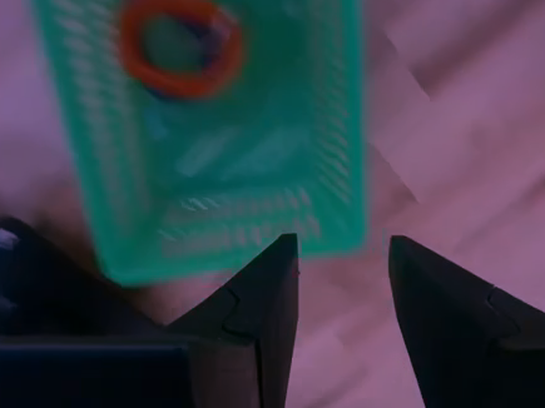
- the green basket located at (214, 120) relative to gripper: 5.7 centimeters to the left, then 1.6 centimeters up, then 11.0 centimeters forward
